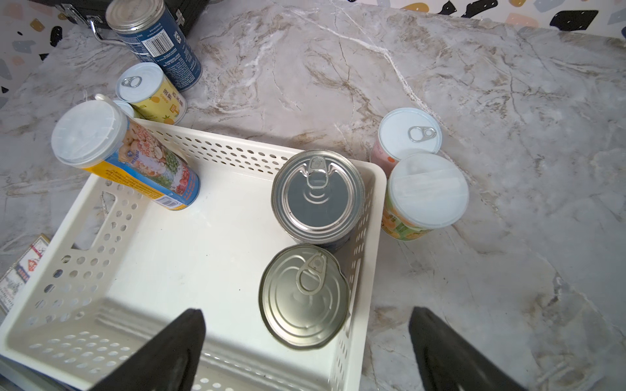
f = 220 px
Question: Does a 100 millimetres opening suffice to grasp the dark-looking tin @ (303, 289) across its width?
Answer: yes

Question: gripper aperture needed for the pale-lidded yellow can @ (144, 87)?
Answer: 3 inches

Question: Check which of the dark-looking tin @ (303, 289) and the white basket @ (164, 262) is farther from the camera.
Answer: The white basket is further.

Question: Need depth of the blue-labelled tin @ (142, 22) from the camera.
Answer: Approximately 12 inches.

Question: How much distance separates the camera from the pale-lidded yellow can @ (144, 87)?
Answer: Depth: 13 inches.

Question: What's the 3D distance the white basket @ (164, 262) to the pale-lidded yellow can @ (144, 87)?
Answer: The distance is about 10 inches.

